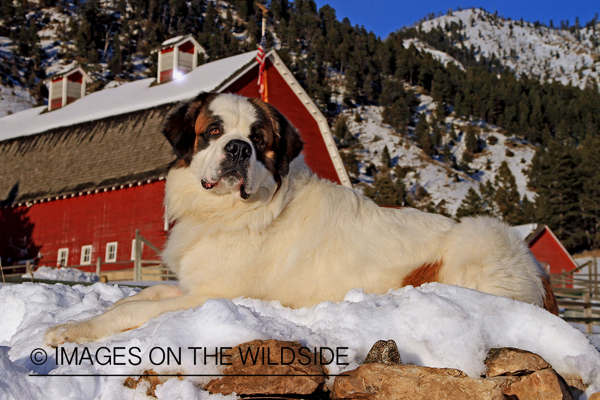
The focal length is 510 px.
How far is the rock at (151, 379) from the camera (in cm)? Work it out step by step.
Opposite edges: (123, 383), (156, 396)
Actual size ≈ 18.2 cm
Size in pixels = sqrt((156 - 123)^2 + (396 - 383)^2) = 35 px
Distance from the camera = focal length * actual size / size in pixels = 510 * 18.2 / 35 = 265.2 cm
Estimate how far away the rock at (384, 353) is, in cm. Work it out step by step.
Opposite edges: (364, 361), (401, 361)
Actual size ≈ 19.3 cm
Size in pixels = 401 - 364 = 37 px
Distance from the camera = focal length * actual size / size in pixels = 510 * 19.3 / 37 = 266.0 cm
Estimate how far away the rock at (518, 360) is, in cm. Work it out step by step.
Opposite edges: (486, 371), (551, 366)
Actual size ≈ 33.4 cm
Size in pixels = sqrt((551 - 486)^2 + (371 - 366)^2) = 65 px
Distance from the camera = focal length * actual size / size in pixels = 510 * 33.4 / 65 = 262.1 cm
